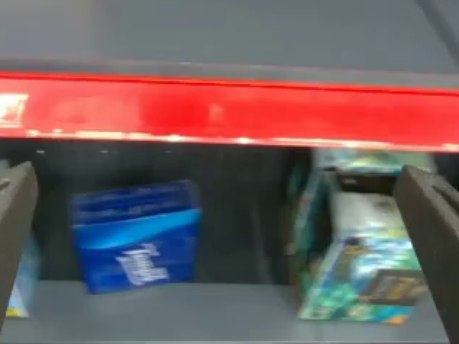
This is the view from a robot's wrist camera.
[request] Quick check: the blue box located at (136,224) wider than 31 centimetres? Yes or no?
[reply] no
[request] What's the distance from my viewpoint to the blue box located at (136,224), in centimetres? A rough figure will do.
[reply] 56 centimetres.
